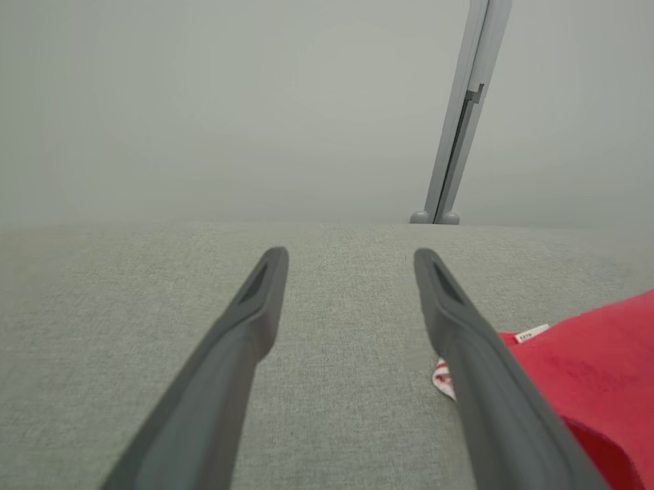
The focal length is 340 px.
point (324, 220) depth (from camera) (millimeters): 721
point (159, 216) distance to camera (millimeters): 713
nearest to cam (point (326, 267)|point (221, 113)): point (326, 267)
point (70, 166) camera range (millimeters): 660
point (47, 28) range from camera (millimeters): 533
measured depth of point (184, 49) (millimeters): 551
